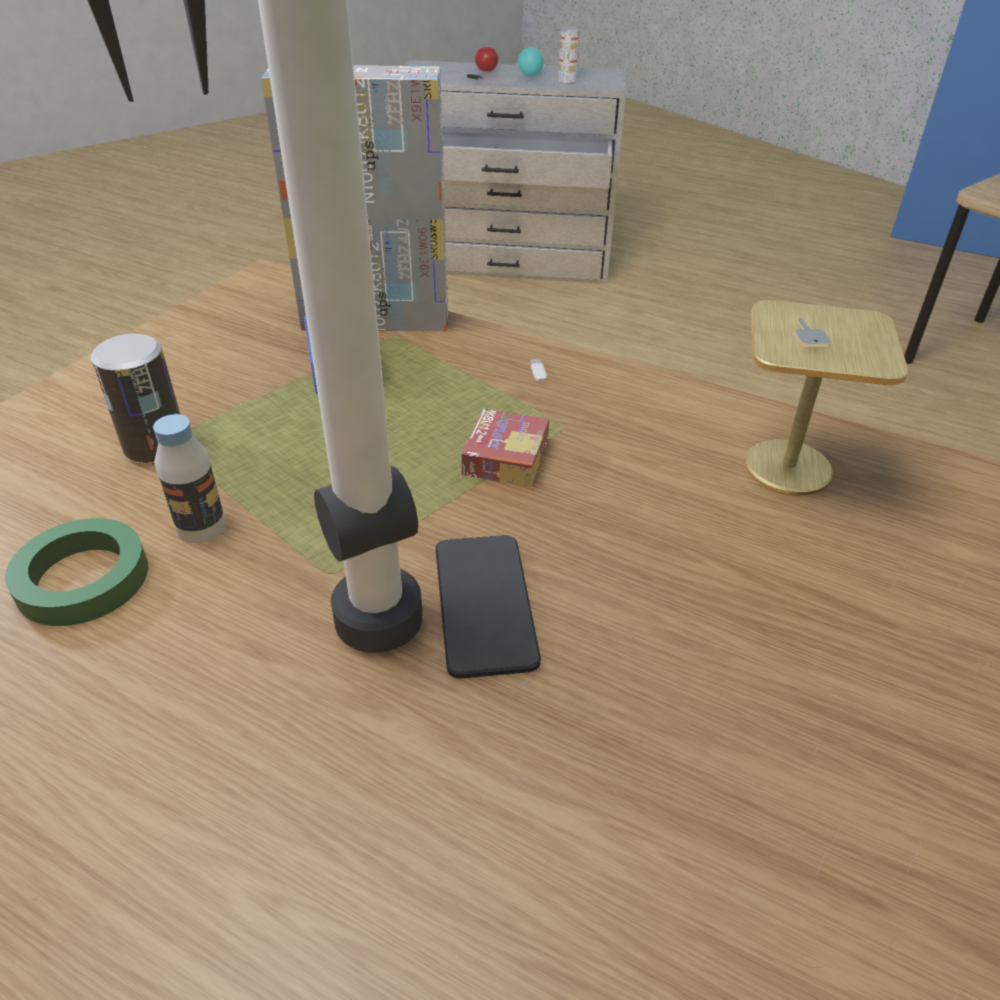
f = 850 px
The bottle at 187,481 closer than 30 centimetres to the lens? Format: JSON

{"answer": false}

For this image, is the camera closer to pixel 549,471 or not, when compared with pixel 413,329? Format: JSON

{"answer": true}

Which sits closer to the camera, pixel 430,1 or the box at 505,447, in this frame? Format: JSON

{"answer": "box at 505,447"}

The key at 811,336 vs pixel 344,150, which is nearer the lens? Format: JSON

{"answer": "pixel 344,150"}

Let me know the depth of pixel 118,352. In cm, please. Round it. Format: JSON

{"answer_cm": 83}

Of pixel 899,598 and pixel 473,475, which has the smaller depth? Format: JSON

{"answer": "pixel 899,598"}

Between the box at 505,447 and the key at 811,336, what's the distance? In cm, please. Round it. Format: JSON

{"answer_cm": 31}

